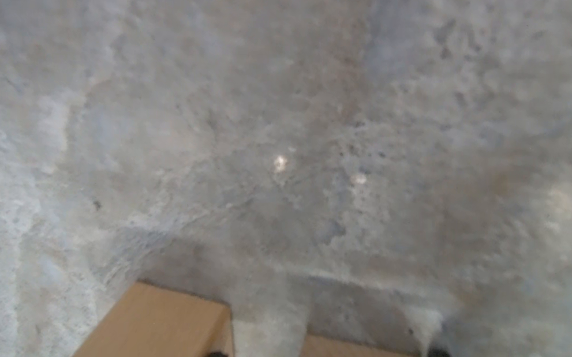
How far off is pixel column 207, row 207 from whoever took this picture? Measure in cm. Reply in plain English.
Pixel column 207, row 207 lies at roughly 9.2 centimeters from the camera.
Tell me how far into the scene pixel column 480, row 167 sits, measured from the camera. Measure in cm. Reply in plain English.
Pixel column 480, row 167 sits 6.4 centimeters from the camera.
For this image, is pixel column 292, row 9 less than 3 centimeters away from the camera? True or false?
False.
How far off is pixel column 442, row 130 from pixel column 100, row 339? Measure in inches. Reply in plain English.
The distance separating pixel column 100, row 339 and pixel column 442, row 130 is roughly 3.5 inches.
